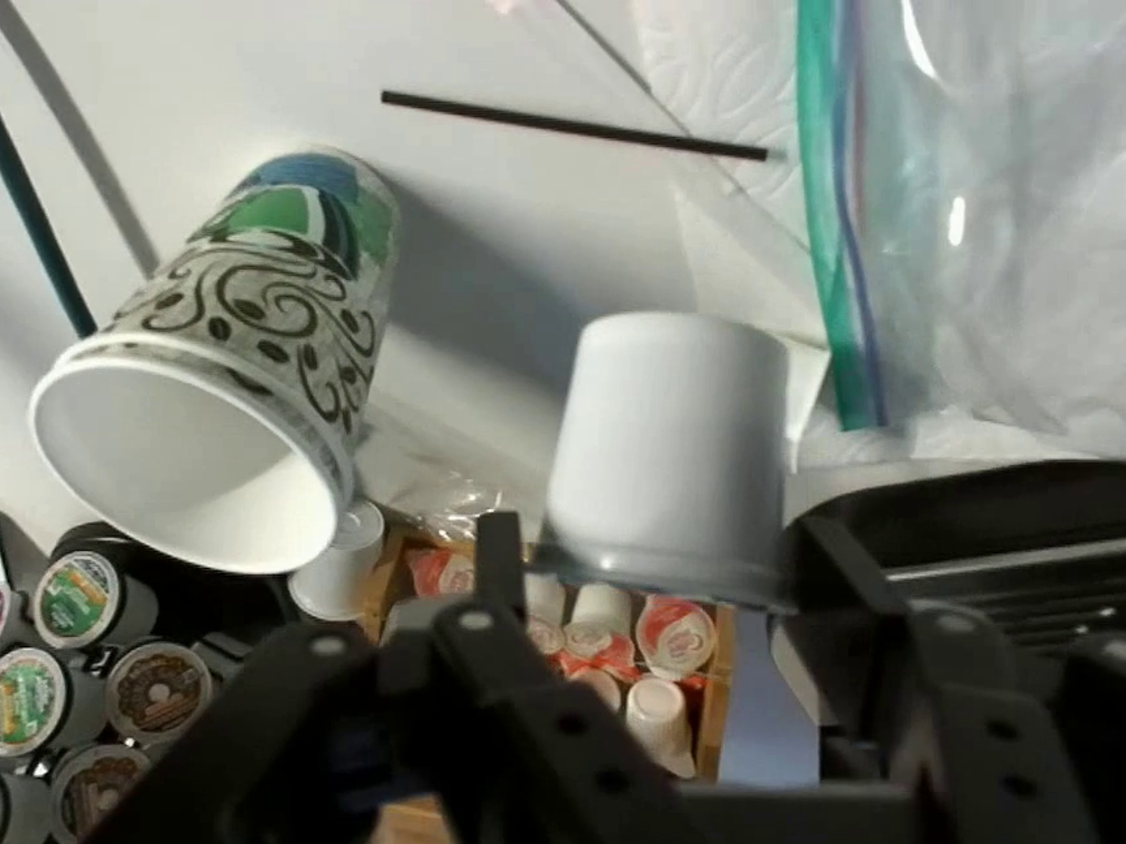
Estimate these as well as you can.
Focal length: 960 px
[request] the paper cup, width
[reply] 7.9 centimetres
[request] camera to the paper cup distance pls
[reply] 26.0 centimetres
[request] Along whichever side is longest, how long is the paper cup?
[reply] 12.0 centimetres
